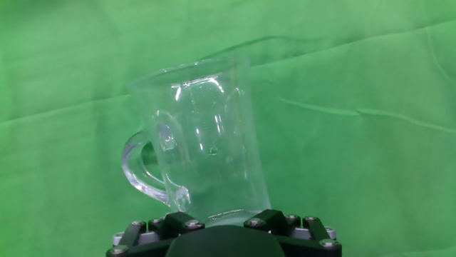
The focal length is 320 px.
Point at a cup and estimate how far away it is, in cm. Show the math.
Position in the image: (192, 96)
Edges: (122, 157), (255, 137)
Size in pixels = √((255 − 122)² + (157 − 137)²) = 134 px
Real size ≈ 11.0 cm
Depth = focal length × real size ÷ size in pixels = 320 × 11.0 ÷ 134 = 26.3 cm
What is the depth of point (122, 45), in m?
0.28
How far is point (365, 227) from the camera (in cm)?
26.4
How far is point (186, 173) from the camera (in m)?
0.23
